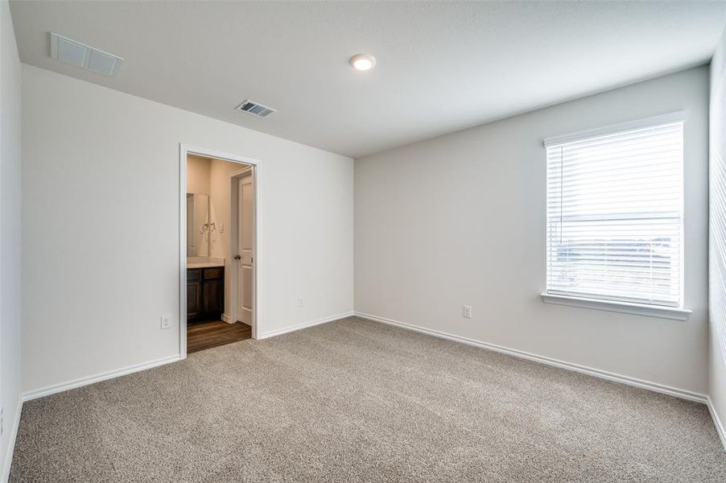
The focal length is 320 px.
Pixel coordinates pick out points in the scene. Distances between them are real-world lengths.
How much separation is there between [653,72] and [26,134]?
4.77m

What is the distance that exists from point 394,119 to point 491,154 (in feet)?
3.69

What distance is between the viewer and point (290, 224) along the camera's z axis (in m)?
4.22

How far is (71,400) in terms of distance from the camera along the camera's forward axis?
7.78 feet

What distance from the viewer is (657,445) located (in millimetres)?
1909

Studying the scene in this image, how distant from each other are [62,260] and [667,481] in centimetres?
417

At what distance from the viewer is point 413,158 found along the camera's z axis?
428 centimetres

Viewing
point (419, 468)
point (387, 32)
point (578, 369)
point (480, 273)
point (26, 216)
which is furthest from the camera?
point (480, 273)

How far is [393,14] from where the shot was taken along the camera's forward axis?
6.06 feet

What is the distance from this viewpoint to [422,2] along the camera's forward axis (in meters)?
1.75

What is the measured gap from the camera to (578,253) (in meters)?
2.96

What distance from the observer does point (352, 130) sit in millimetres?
3789

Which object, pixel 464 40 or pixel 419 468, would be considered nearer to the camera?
pixel 419 468

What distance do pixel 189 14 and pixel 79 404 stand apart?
2750 mm

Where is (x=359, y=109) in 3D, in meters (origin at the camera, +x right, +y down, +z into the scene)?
(-0.04, -1.31, 3.19)

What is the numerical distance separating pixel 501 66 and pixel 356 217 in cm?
304

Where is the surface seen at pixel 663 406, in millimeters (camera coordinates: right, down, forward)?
(2203, 1206, 2342)

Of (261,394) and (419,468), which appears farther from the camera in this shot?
(261,394)

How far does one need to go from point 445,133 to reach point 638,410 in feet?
10.3

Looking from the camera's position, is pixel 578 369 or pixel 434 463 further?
pixel 578 369

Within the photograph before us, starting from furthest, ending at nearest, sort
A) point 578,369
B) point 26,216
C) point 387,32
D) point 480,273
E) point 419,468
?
point 480,273
point 578,369
point 26,216
point 387,32
point 419,468

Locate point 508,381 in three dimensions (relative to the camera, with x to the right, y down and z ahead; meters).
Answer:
(1.26, 1.21, 2.76)

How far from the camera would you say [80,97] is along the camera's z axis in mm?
2602
